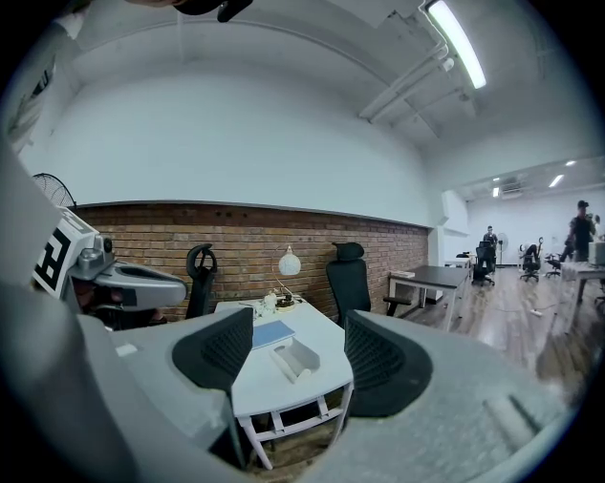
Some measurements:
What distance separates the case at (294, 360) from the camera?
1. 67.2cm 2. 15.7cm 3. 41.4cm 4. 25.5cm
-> 3
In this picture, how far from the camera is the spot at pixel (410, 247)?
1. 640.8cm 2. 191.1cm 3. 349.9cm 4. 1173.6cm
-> 2
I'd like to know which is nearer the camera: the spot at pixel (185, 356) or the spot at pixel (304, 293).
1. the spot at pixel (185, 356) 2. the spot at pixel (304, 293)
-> 1
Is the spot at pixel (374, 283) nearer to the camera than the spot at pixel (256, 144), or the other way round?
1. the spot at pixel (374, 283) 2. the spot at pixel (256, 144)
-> 2
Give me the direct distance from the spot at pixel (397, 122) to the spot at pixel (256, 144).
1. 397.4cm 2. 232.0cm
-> 2
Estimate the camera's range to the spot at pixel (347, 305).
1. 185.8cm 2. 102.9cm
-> 2
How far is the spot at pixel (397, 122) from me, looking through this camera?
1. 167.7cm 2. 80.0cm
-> 1
